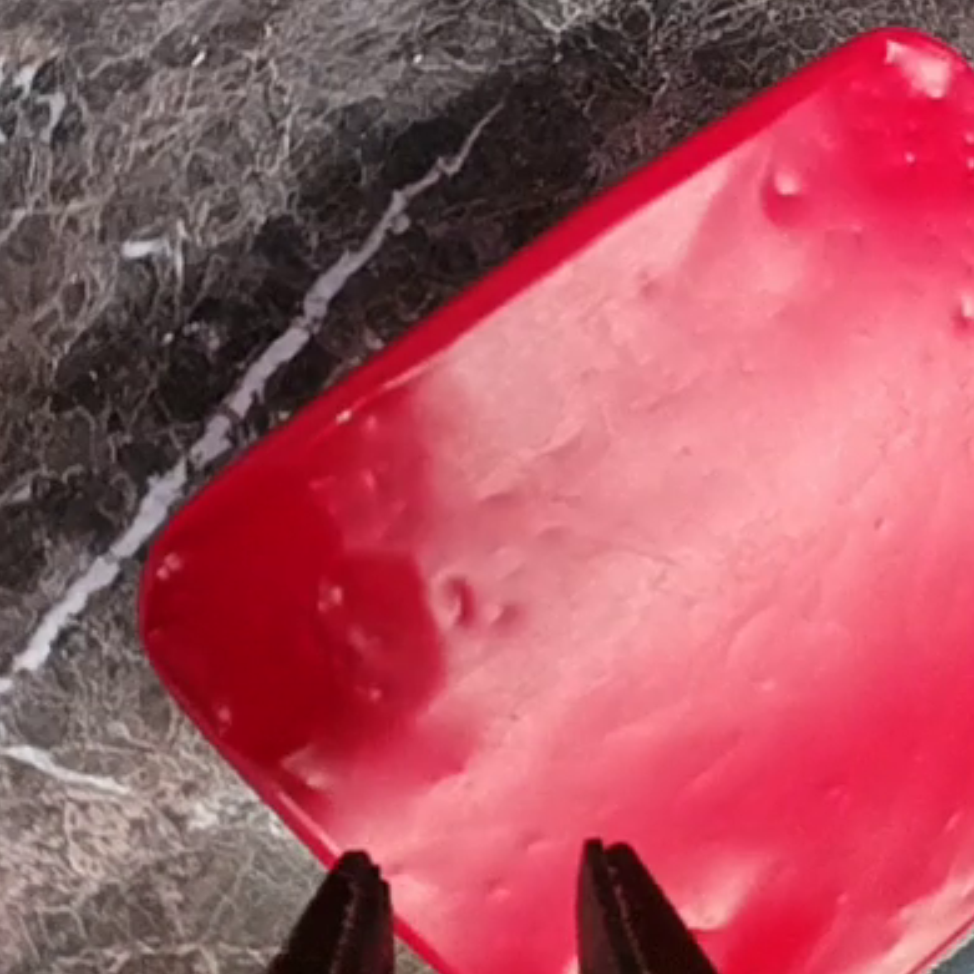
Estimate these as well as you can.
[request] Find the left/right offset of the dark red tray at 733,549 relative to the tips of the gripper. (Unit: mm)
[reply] 41 millimeters to the right, more or less.
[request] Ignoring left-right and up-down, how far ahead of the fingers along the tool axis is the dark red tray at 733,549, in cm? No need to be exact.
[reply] Looks like 5 centimeters.
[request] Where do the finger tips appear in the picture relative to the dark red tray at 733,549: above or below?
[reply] In the picture, the finger tips are below the dark red tray at 733,549.
